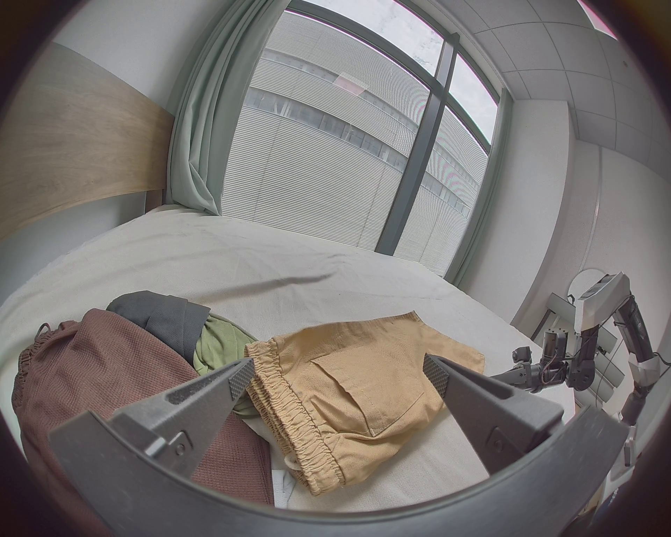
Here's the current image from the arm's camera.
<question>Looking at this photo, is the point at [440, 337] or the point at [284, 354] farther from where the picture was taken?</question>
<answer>The point at [440, 337] is deeper.</answer>
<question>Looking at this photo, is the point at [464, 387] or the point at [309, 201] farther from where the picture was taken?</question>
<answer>The point at [309, 201] is deeper.</answer>
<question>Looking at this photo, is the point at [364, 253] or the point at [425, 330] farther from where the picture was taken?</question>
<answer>The point at [364, 253] is deeper.</answer>
